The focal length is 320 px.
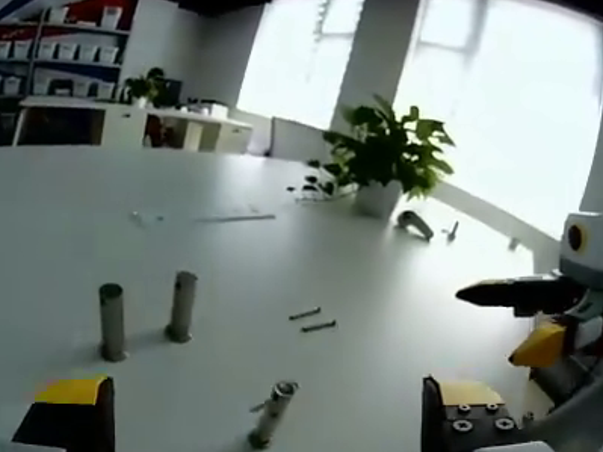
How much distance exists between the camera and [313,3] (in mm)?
3301

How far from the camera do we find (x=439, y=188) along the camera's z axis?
247.1 centimetres

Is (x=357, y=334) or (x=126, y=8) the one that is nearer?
(x=357, y=334)

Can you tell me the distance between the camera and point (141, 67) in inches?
168.03

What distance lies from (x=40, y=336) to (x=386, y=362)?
35.3 centimetres

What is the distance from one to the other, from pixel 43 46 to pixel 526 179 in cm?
588.1

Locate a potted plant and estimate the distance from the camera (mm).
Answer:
(386, 150), 901 mm

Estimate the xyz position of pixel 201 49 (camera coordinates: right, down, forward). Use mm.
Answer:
(-1648, -3135, 4821)

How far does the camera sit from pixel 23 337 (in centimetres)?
18.3

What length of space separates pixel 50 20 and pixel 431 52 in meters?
4.96

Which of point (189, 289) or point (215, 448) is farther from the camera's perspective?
point (189, 289)

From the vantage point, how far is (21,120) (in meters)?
1.87

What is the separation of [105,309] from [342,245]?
0.50m

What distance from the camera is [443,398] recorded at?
0.283 feet

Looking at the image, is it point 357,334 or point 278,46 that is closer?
point 357,334

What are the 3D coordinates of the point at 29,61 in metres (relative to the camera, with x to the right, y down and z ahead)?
(-3.756, -2.477, 2.874)

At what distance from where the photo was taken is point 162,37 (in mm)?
4318

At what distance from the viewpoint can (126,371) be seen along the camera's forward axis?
210 millimetres
